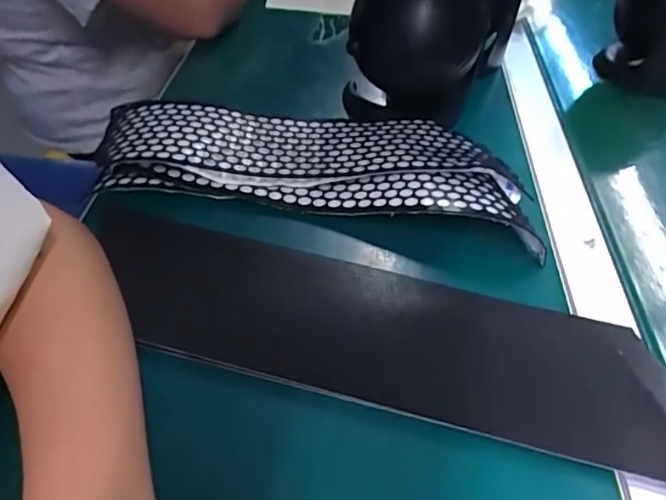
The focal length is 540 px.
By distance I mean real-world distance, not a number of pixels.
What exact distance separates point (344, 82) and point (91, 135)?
0.444 m

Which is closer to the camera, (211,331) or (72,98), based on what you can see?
(211,331)

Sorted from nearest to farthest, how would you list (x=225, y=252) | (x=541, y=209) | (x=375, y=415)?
(x=375, y=415) → (x=225, y=252) → (x=541, y=209)

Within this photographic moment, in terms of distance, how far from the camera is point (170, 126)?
1.452ft

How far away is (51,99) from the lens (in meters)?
0.797

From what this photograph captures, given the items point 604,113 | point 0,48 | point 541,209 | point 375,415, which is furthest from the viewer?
point 0,48

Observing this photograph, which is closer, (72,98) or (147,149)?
(147,149)

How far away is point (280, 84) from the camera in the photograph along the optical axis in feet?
2.122

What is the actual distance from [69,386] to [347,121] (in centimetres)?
31.7

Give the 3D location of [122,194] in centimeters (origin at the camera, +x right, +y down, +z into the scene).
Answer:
(-15.8, -4.2, 40.3)

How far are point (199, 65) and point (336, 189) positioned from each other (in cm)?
32.0

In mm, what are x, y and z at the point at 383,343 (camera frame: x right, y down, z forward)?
(40, 73, 422)

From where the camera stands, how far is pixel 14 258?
237mm

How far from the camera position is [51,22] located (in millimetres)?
635

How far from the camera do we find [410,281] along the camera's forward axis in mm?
371

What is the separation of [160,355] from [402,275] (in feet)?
0.538

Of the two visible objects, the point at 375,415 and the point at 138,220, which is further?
the point at 138,220

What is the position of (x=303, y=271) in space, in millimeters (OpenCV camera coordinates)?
(-21, 15, 378)

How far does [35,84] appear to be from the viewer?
31.01 inches

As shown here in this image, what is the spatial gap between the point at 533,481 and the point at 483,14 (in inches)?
15.78

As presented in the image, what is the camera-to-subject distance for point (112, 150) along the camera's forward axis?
0.417 meters

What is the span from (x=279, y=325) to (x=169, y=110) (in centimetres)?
20.8

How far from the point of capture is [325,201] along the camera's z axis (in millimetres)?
416
